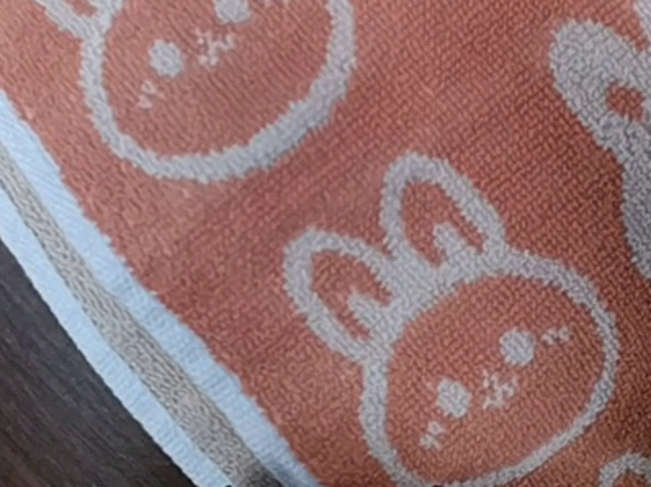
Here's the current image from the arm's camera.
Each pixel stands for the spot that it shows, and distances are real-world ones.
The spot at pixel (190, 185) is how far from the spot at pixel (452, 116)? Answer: About 4.5 cm apart.
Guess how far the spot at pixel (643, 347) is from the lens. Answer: 9.3 cm, roughly.
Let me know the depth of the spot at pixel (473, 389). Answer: The spot at pixel (473, 389) sits about 9.5 cm away.
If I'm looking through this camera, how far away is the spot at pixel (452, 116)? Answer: Its depth is about 9.0 cm.
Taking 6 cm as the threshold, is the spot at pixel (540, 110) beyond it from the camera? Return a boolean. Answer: true
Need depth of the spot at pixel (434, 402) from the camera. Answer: The camera is 9.5 cm from the spot at pixel (434, 402).
